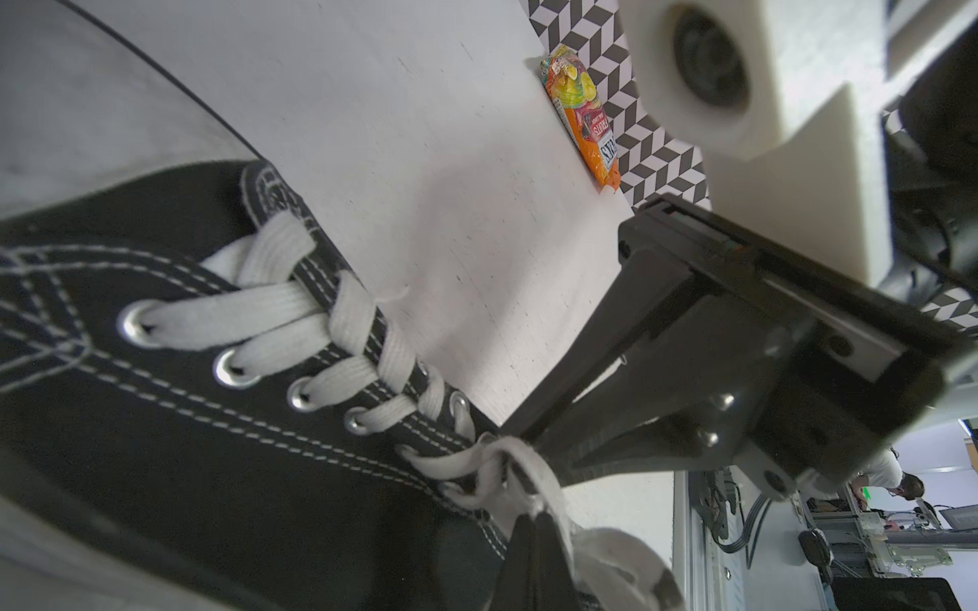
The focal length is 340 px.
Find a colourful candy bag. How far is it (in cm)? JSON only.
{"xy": [572, 90], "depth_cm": 37.3}
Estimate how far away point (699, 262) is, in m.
0.104
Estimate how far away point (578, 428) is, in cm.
10.5
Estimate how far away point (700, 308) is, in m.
0.097
